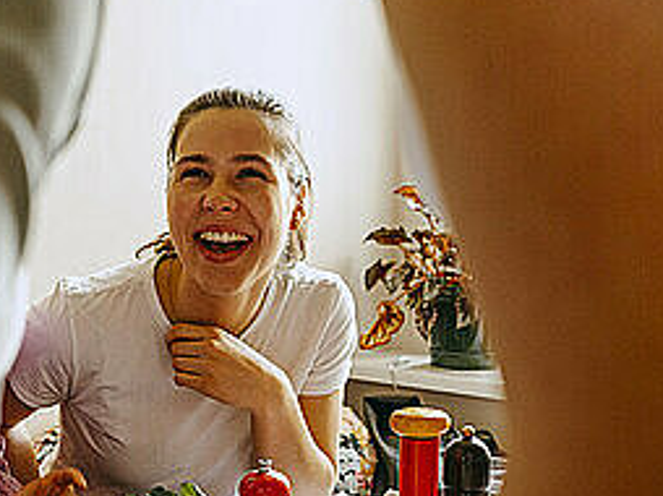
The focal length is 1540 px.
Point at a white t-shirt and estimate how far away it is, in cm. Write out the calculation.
Pixel: (142, 387)
Edges: (22, 400), (353, 343)
Apparent span = √((353 − 22)² + (400 − 343)²) = 336 px
Physical span ≈ 44.4 cm
Distance = focal length × physical span ÷ apparent span = 1540 × 44.4 ÷ 336 = 203.5 cm
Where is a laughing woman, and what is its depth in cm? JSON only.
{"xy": [197, 330], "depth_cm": 195.4}
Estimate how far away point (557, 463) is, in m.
0.659
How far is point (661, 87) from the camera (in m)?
0.631
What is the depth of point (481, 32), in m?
0.639
